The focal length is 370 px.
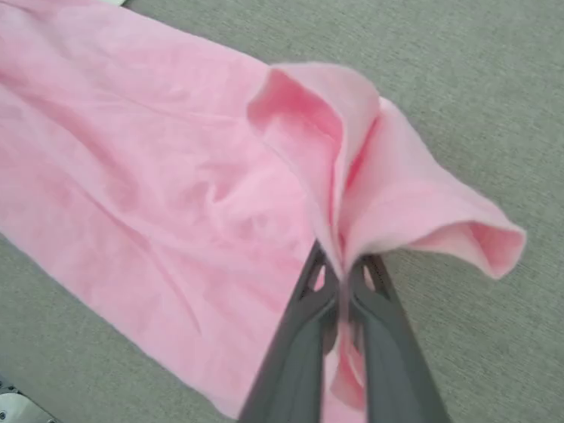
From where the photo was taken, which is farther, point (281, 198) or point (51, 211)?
point (51, 211)

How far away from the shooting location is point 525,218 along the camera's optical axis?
0.584ft

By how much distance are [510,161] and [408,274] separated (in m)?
0.083

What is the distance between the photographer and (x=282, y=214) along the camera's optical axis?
17.0cm

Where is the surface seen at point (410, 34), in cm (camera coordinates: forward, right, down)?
(20.5, 7.5, -10.4)

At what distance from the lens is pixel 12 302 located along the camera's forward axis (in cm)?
24.0

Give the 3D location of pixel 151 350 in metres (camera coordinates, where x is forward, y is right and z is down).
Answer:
(0.189, -0.060, 0.065)

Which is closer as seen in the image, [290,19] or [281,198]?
[281,198]

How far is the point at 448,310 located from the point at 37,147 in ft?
0.738

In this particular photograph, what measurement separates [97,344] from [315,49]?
8.14 inches

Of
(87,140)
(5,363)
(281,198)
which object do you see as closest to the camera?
(281,198)

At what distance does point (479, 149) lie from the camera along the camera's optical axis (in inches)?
7.36

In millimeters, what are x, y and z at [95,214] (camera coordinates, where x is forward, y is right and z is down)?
(199, -90, 1)

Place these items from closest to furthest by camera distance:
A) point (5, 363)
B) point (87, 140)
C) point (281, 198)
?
point (281, 198) < point (87, 140) < point (5, 363)

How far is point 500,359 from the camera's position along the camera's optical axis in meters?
0.174

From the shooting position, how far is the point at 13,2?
0.225 metres

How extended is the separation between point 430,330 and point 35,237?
20.4 centimetres

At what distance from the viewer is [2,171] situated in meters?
0.212

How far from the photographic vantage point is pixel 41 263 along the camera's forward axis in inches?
8.06

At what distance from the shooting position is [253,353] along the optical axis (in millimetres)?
173

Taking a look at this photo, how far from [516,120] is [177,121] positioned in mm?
181

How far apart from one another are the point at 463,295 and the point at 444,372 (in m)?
0.039
